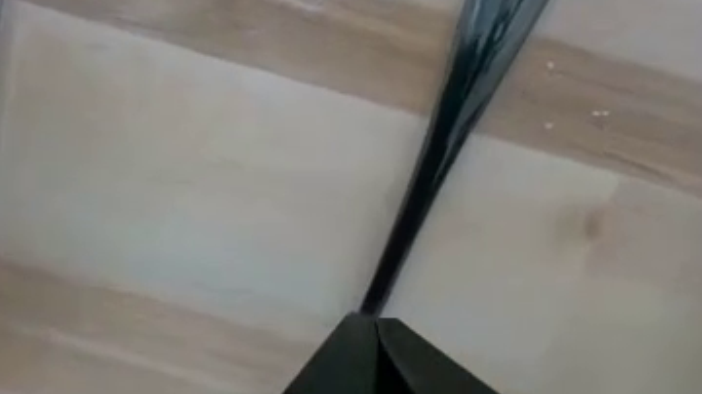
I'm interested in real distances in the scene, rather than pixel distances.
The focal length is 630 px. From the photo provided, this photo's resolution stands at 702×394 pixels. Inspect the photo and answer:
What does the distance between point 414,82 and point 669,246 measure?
6.2 centimetres

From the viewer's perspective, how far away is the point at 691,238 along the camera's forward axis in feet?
0.434

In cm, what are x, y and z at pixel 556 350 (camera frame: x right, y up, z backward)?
(4.4, -3.3, -13.8)

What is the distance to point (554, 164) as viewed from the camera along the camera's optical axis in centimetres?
13.0

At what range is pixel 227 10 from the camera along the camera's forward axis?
4.88 inches

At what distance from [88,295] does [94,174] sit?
2.8cm

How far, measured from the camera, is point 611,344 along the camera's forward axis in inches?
5.41

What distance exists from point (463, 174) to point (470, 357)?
0.041 m

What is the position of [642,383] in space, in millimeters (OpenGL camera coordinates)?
(63, -41, -139)

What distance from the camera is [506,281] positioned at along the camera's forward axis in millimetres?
135

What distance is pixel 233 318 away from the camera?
0.451ft

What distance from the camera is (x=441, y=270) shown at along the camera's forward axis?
13.4 centimetres

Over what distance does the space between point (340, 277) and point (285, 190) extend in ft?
0.073

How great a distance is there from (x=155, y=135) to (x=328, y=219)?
4.0cm

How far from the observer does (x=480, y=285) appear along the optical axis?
135 millimetres

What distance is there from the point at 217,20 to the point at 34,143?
4.7 cm

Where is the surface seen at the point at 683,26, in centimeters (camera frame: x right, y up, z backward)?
(6.2, 3.2, -12.4)

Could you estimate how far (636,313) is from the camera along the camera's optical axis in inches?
5.35
